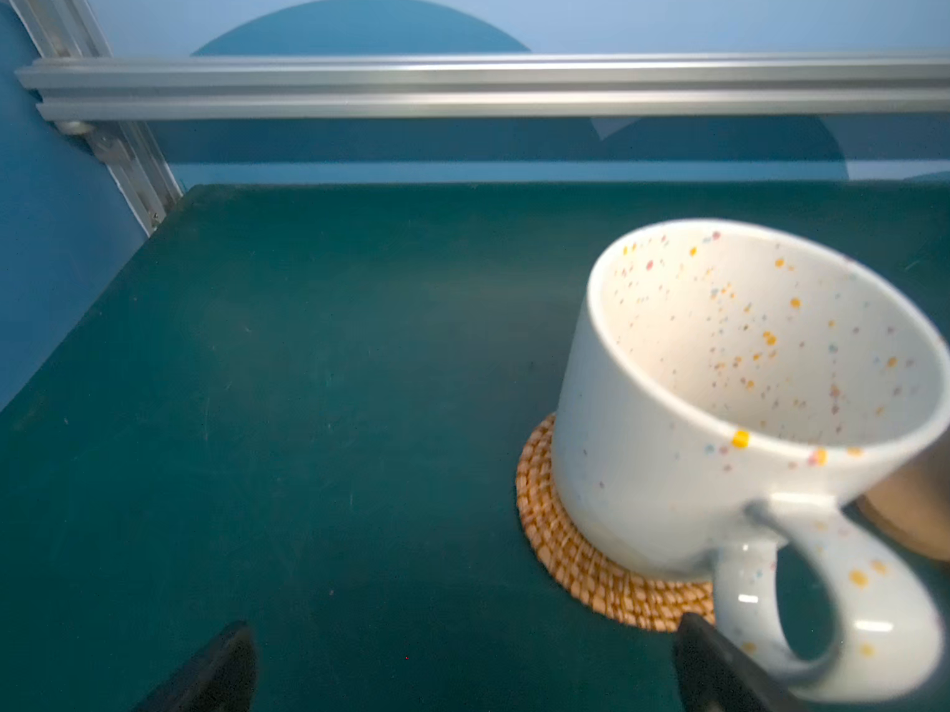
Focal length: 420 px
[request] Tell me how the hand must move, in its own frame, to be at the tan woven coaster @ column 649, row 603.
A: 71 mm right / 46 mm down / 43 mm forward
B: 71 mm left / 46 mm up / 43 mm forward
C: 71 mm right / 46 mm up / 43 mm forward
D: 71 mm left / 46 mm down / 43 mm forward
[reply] A: 71 mm right / 46 mm down / 43 mm forward
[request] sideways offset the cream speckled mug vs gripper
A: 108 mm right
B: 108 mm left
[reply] A: 108 mm right
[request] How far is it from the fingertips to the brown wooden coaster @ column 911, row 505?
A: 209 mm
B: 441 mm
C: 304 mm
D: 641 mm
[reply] A: 209 mm
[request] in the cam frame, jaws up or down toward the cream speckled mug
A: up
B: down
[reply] A: up
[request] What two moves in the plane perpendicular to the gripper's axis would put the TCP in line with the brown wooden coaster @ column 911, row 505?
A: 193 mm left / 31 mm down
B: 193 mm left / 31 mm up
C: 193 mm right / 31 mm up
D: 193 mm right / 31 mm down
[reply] D: 193 mm right / 31 mm down
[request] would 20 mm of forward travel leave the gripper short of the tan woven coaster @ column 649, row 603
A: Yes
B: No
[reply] A: Yes
